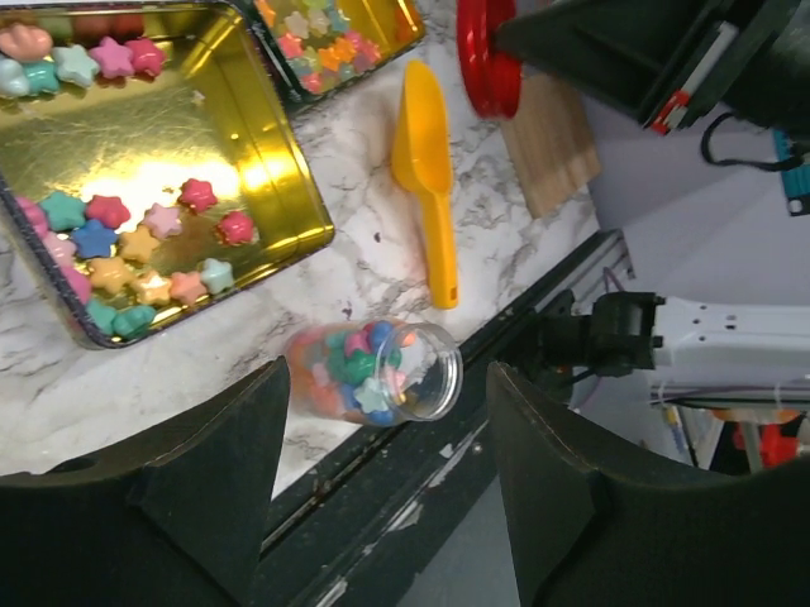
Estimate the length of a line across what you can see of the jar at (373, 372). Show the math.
Physical size ≈ 6.6 cm
Opposite edges: (373, 321), (373, 424)
Apparent size = 424 - 321 = 103 px
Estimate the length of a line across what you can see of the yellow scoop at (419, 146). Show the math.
Physical size ≈ 22.6 cm
Opposite edges: (412, 61), (434, 306)
Apparent size = √((434 - 412)² + (306 - 61)²) = 246 px
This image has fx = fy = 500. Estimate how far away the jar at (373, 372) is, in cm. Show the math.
Distance = focal length · physical size / apparent size = 500 · 6.6 / 103 = 32.0 cm
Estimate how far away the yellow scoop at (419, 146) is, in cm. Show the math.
Distance = focal length · physical size / apparent size = 500 · 22.6 / 246 = 45.9 cm
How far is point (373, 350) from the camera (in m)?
0.322
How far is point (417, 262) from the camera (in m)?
0.493
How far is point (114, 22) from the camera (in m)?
0.290
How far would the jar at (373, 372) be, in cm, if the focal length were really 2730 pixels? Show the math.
Distance = focal length · physical size / apparent size = 2730 · 6.6 / 103 = 174.9 cm
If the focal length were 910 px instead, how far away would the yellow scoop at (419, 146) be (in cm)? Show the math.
Distance = focal length · physical size / apparent size = 910 · 22.6 / 246 = 83.6 cm
